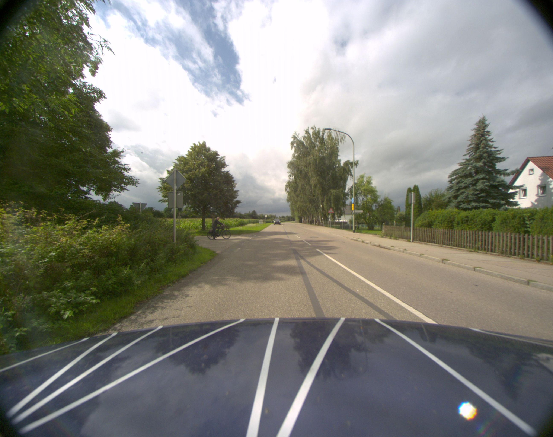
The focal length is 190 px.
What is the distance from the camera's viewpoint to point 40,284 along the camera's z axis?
9.91 ft

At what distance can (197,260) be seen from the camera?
25.9 ft

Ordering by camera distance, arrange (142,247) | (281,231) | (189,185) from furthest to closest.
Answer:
(281,231), (189,185), (142,247)

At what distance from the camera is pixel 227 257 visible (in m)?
8.73

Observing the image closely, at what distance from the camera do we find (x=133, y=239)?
4.57 meters

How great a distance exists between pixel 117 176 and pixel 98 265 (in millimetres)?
7829

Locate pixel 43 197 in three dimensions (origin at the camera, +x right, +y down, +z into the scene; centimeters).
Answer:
(-723, -72, 601)

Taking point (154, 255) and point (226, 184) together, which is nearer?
point (154, 255)

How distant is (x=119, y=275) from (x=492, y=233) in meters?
13.9

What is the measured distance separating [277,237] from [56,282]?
1588 centimetres

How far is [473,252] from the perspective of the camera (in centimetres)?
791

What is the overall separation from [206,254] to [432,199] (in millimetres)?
32604

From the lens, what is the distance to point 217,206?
2074cm

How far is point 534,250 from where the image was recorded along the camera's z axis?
240 inches

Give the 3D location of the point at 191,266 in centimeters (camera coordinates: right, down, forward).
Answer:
(-309, 164, 700)

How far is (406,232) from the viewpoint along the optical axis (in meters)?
12.0

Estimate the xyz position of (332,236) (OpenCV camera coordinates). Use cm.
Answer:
(497, 145, 1760)

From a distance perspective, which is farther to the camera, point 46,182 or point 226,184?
point 226,184

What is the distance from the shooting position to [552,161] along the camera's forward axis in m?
20.9

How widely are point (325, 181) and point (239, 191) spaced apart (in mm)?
17320

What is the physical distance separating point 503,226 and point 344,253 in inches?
250

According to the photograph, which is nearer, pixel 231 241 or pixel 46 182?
pixel 46 182

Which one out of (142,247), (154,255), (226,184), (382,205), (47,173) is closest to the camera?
(142,247)
